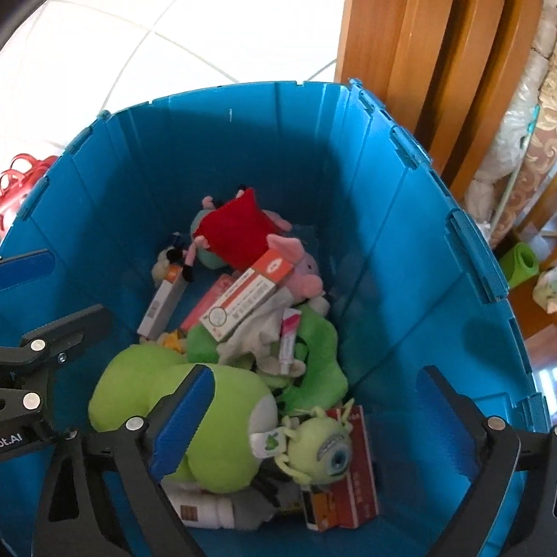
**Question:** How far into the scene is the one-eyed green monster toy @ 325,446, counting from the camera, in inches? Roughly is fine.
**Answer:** Around 8 in.

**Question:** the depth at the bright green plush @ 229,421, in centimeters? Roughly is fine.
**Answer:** Around 19 cm.

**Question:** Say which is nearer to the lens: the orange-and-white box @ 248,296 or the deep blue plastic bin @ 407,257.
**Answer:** The deep blue plastic bin.

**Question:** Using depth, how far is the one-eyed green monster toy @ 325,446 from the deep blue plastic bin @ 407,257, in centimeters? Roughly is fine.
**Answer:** Around 17 cm.

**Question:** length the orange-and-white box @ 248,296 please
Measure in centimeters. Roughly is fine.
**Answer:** Around 14 cm.

